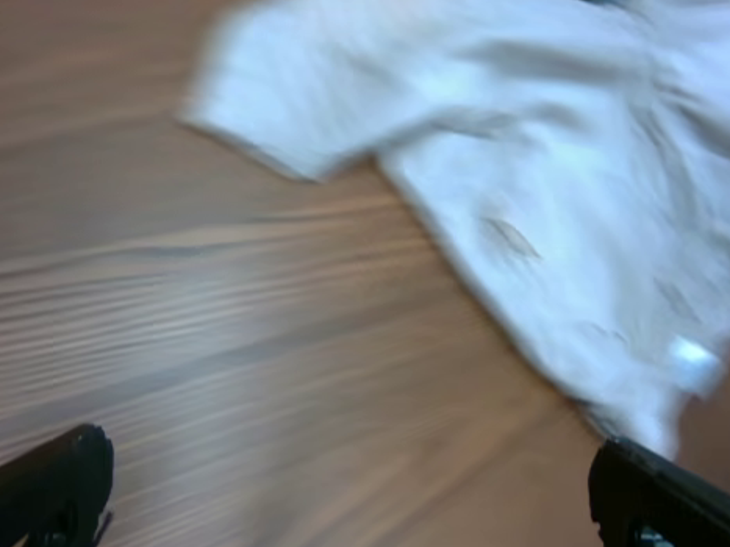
Compare the depth of the surface at [646, 299] and the surface at [83, 264]. Which is farther?
=> surface at [646, 299]
Compare the depth of the surface at [536, 149] and the surface at [372, 441]. Which is farther?
=> surface at [536, 149]
Compare the depth of the surface at [427, 307] and the surface at [610, 199]. Which is farther?
=> surface at [610, 199]
Range to the surface at [430, 227]? Measure in inches. Leave out the unit.
=> 14.0
For the log: distance between the surface at [372, 441] and the surface at [646, 299]? Measure in inches. Leave out the unit.
=> 10.4
